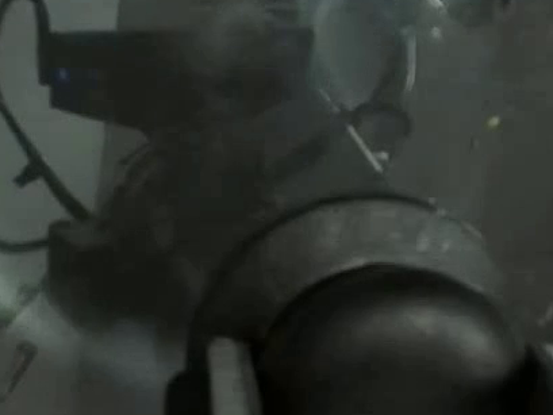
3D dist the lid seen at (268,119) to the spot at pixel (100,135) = 3.3cm
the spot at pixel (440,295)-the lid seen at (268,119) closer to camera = The spot at pixel (440,295)
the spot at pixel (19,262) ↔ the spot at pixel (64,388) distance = 2.9cm
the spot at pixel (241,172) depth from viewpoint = 20.1cm
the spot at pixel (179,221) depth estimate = 20.1cm
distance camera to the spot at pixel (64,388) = 20.4cm
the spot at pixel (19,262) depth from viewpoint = 19.7cm
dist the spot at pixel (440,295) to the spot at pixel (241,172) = 5.9cm
